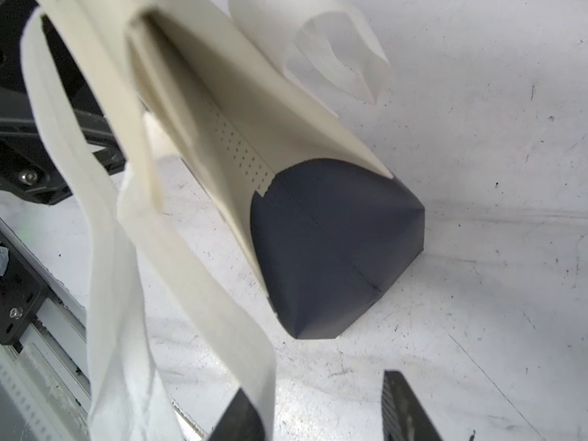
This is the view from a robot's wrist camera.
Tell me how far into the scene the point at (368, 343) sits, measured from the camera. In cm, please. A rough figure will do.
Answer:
~27 cm
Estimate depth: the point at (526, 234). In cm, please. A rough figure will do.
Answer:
~25 cm
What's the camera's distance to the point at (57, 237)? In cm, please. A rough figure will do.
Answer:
~44 cm
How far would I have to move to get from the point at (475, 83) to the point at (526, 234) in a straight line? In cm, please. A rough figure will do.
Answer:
~13 cm
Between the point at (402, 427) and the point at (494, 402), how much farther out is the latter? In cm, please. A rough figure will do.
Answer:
~16 cm
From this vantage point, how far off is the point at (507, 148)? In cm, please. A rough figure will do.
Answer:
~27 cm
